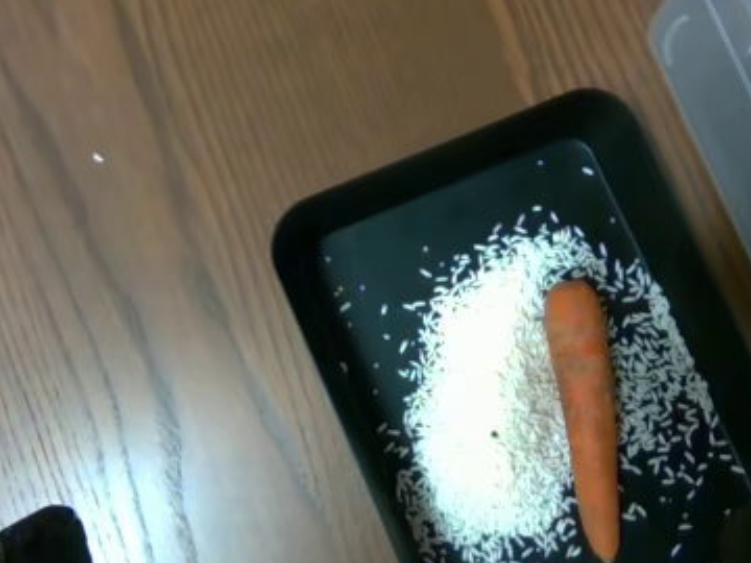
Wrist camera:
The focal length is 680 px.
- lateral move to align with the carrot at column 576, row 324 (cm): right: 8.3
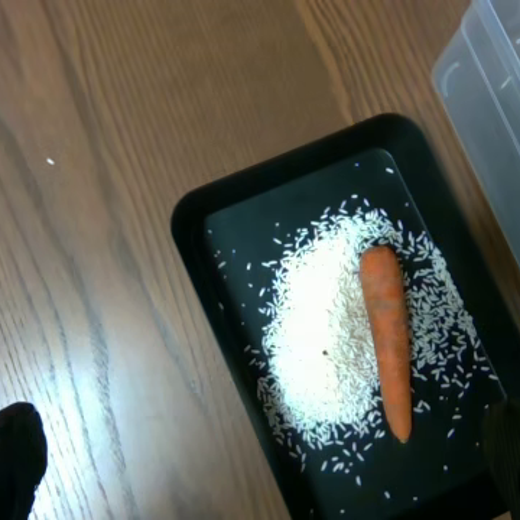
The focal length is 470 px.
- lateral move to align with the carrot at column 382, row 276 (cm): right: 8.3
